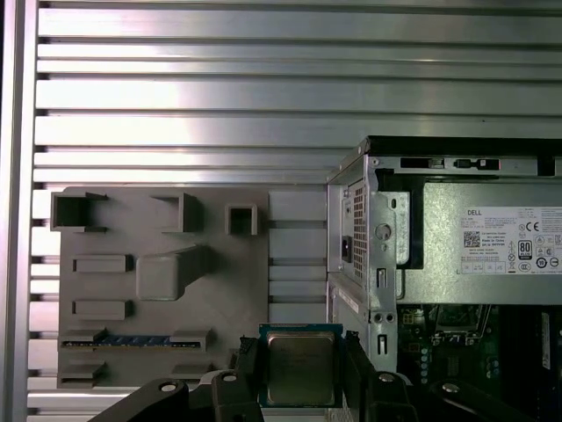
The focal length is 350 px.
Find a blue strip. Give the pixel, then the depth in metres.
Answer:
[133,339], 0.349 metres

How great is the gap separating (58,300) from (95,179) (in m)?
0.134

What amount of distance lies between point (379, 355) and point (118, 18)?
16.57 inches

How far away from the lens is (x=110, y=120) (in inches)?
14.77

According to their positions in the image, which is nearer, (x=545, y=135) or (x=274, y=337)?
(x=274, y=337)

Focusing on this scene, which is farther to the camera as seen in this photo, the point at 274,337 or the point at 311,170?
the point at 311,170

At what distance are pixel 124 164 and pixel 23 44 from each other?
177 millimetres

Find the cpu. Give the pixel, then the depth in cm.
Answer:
(300, 367), 14.7 cm

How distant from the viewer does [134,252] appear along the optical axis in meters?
0.363

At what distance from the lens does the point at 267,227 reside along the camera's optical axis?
1.211 ft

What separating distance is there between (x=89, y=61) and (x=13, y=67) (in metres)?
0.081

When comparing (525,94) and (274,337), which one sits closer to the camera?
(274,337)

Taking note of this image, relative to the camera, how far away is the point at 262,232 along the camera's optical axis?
367 mm

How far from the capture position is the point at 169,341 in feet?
1.137

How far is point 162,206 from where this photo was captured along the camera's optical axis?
366mm

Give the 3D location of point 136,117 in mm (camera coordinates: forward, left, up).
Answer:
(376, 158, 106)

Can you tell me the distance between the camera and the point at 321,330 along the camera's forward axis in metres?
0.151

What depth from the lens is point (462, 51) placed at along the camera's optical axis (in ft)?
1.257

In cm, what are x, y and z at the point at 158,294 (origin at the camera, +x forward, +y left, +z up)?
(22.4, 8.0, -5.2)
